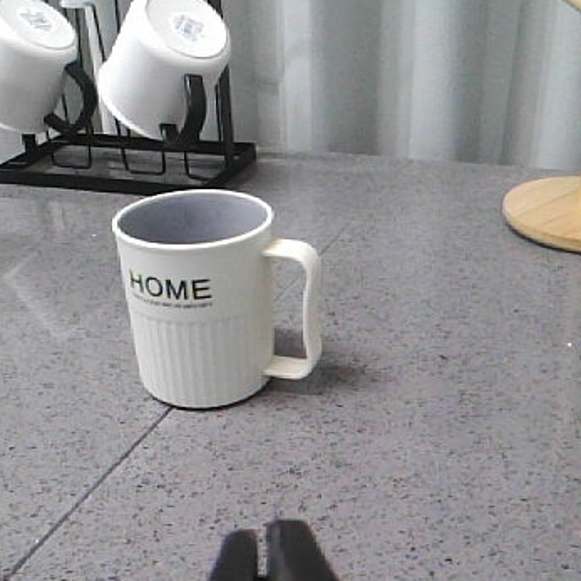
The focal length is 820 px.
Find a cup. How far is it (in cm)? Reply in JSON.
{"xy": [196, 248], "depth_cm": 39.2}
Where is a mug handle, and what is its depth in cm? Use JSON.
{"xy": [282, 248], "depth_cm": 41.4}
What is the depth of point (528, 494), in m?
0.373
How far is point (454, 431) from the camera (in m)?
0.416
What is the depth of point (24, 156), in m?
0.818
